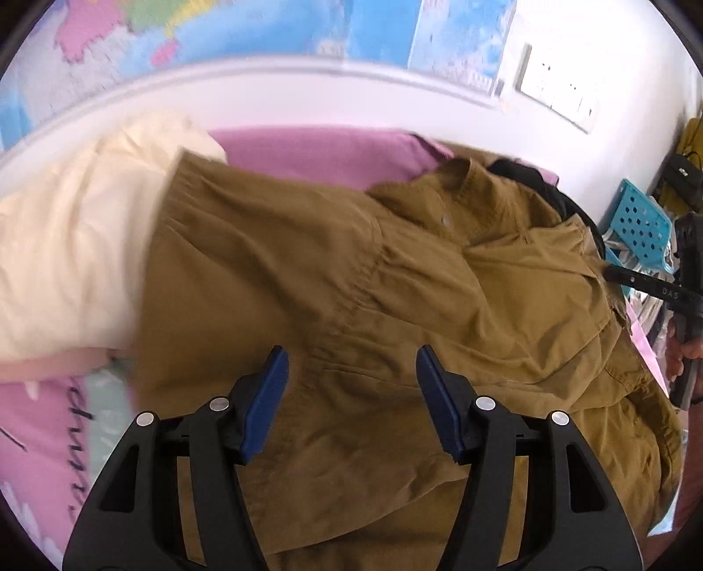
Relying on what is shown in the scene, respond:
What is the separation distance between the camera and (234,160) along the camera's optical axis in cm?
27.2

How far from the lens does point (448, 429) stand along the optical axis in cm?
7.1

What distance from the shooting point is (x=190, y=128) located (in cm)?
18.4

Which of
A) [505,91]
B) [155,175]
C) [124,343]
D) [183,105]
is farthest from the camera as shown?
[505,91]

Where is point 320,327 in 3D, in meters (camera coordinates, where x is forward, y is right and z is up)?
(0.127, -0.015, -0.020)

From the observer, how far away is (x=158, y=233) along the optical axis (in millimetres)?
106

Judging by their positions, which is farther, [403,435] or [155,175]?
[155,175]

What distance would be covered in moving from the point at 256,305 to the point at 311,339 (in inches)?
1.20

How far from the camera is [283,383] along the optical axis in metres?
0.103

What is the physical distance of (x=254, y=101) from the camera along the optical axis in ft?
0.789

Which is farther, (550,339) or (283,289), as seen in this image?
(550,339)

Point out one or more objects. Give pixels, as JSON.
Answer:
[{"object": "cream garment", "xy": [74, 245]}]

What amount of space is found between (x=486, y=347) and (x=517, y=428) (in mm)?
96

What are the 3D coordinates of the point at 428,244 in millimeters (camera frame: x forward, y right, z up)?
(153, 45, 24)

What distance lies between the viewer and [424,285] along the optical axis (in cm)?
14.2

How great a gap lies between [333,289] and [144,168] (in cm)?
18.4

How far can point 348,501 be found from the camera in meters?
0.094

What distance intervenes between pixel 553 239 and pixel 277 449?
28.8 centimetres
